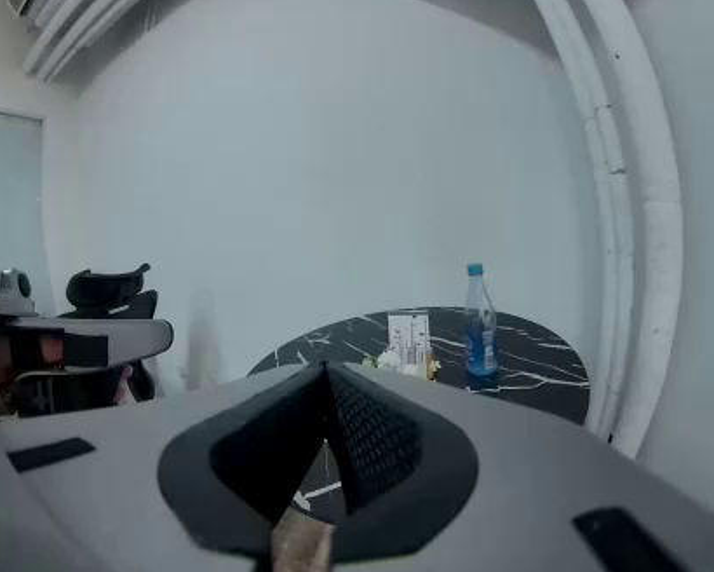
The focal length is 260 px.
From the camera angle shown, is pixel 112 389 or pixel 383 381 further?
pixel 112 389

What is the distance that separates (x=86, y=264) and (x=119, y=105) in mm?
1299

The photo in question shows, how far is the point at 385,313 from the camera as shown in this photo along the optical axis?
101.1 cm

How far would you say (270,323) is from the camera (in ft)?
3.823

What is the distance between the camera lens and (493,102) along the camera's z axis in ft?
2.485

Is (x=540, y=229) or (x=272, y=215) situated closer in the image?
(x=540, y=229)

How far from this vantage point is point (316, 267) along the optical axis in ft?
3.455

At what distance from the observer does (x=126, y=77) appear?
1.044m

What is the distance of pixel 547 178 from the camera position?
0.787 m

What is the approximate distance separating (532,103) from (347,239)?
34.15 inches

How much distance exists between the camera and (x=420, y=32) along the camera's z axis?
72.7 centimetres

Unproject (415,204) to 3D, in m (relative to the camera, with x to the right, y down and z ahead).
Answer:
(0.215, -0.288, 0.915)

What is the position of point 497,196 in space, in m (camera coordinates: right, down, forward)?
(0.502, -0.300, 0.845)

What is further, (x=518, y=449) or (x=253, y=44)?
(x=253, y=44)

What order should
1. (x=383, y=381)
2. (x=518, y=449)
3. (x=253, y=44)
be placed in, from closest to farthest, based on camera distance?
(x=518, y=449), (x=383, y=381), (x=253, y=44)

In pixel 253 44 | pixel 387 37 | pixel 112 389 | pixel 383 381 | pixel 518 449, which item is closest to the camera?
pixel 518 449

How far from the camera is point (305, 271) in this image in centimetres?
106.6

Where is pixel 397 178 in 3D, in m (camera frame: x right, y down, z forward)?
(0.155, -0.386, 0.903)

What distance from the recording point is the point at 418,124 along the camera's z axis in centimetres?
83.6

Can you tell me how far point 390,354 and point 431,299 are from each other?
0.523 meters

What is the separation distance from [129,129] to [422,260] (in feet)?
6.225

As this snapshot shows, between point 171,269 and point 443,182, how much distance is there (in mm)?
1418

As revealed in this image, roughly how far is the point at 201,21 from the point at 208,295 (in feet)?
5.124
